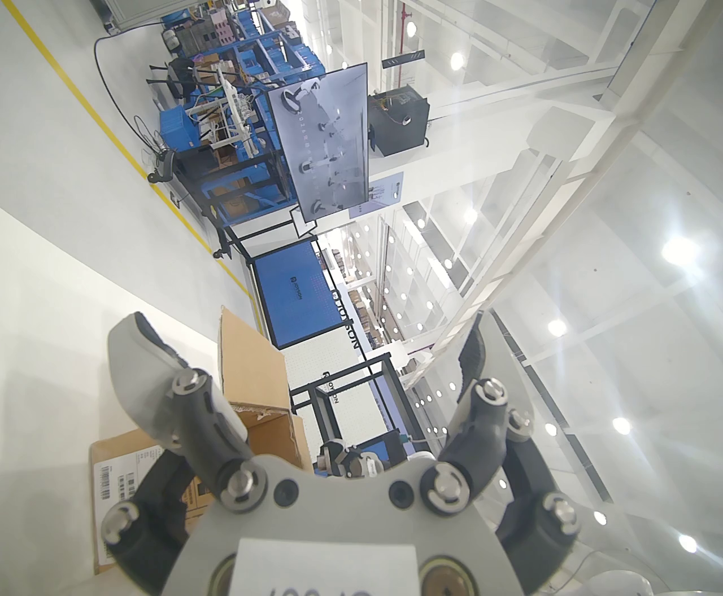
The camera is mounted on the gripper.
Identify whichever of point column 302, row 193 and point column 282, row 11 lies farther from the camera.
Point column 282, row 11.

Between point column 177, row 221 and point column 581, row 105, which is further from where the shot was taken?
Point column 581, row 105.

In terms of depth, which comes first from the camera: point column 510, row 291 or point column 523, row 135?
Point column 523, row 135.

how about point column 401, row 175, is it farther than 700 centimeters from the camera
No.

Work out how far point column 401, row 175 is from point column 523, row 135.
186 centimeters.

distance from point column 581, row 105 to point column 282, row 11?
496 centimeters.

